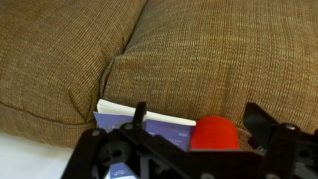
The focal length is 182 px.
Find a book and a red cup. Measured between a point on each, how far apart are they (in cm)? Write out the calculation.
Book: pixel (171, 129), depth ≈ 28.3 cm
Red cup: pixel (214, 133), depth ≈ 26.8 cm
Gap across the image ≈ 6.1 cm
Depth gap = 28.3 - 26.8 = 1.5 cm
Total distance = √(gap across the image² + depth gap²) = √(6.1² + 1.5²) = 6.3 cm
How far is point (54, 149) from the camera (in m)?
0.43
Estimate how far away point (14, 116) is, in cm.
33.5
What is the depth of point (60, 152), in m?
0.43
